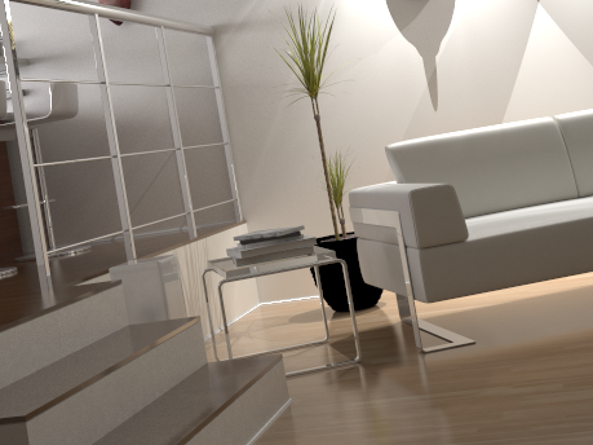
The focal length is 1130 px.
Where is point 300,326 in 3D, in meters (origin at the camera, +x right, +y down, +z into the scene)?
(0.02, 0.45, 5.10)

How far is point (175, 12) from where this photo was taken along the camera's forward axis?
600 cm

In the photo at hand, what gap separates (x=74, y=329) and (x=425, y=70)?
290cm

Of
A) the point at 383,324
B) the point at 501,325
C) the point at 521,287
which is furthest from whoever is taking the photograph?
the point at 521,287

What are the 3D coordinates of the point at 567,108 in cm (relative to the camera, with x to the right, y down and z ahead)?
(133, -57, 557)

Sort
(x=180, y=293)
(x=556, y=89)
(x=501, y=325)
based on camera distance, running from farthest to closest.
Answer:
(x=556, y=89)
(x=501, y=325)
(x=180, y=293)

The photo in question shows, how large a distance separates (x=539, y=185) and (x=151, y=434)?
91.5 inches

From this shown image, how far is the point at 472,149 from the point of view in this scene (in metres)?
4.61

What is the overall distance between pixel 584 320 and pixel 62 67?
3302mm

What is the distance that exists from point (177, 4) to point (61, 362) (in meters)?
3.21

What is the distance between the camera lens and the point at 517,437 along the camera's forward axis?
2.85 m

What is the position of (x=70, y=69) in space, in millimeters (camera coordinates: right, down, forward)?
(-1252, -846, 6177)

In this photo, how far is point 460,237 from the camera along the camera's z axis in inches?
155

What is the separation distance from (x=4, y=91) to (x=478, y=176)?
213 centimetres

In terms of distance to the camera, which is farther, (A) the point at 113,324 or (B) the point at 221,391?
(A) the point at 113,324

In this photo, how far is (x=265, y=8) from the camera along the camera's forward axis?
19.3ft

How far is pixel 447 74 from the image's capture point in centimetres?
569

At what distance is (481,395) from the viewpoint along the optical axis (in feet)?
10.9

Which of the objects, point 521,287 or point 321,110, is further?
point 321,110

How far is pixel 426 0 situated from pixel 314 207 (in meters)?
1.21

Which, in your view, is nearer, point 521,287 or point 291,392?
point 291,392

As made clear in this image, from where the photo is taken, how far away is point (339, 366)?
13.3 ft

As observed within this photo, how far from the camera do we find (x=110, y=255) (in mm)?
4991
